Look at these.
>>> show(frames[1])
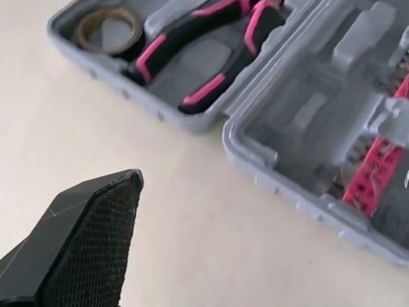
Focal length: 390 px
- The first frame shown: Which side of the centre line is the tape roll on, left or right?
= left
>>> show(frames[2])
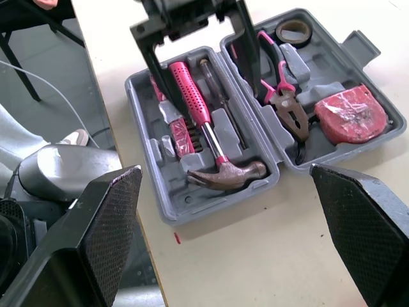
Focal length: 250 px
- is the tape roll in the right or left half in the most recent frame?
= right
